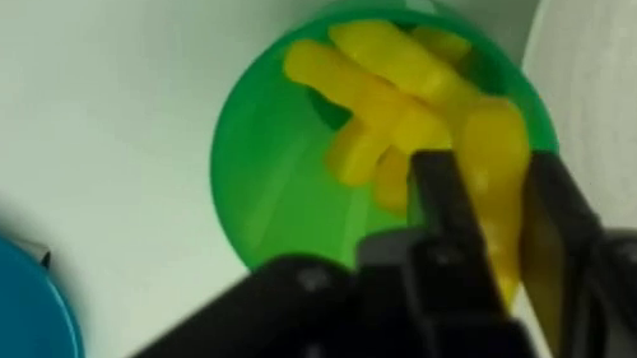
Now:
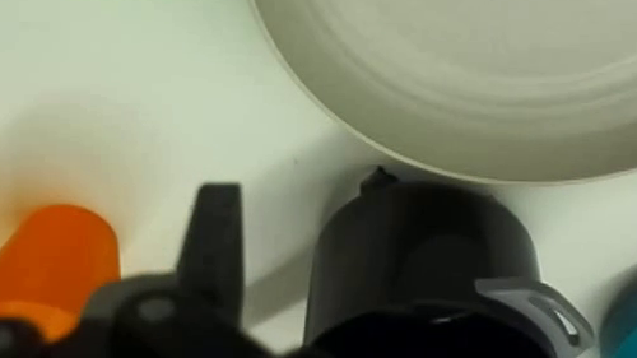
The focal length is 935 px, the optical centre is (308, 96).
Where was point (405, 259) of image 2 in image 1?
out of view
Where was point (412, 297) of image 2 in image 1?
out of view
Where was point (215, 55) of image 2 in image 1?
out of view
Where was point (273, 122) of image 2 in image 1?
out of view
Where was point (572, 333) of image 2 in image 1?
out of view
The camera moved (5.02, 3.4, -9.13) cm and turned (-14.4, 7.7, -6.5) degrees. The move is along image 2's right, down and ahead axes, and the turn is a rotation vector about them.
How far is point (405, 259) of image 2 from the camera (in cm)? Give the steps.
Match in image 1: out of view, so can't triangulate
Depth by eye ≈ 39.6 cm
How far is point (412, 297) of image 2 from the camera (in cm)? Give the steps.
Match in image 1: out of view, so can't triangulate
Depth by eye ≈ 37.6 cm
